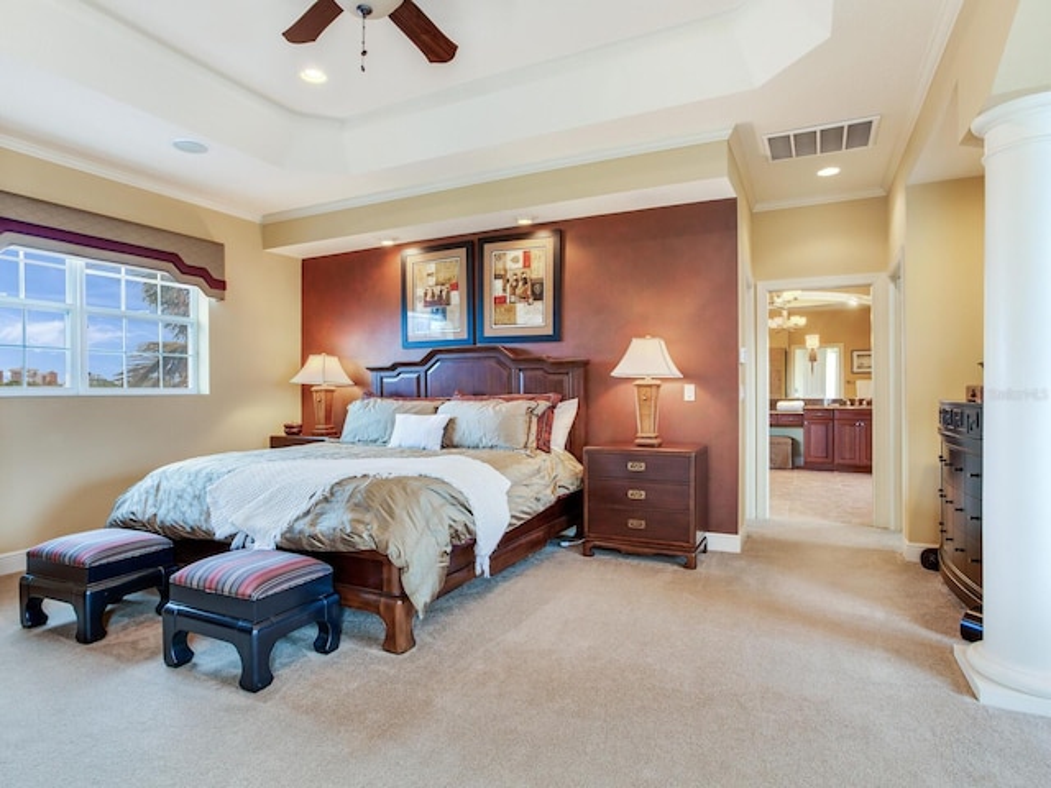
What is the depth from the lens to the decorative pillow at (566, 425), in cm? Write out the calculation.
Opposite edges: (568, 399), (559, 452)
Physical span across the view ≈ 40.2 cm
Span in the image = sqrt((568 - 559)^2 + (452 - 399)^2) = 54 px
Focal length ≈ 590 px
Distance from the camera = focal length * physical span / span in the image = 590 * 40.2 / 54 = 439.2 cm
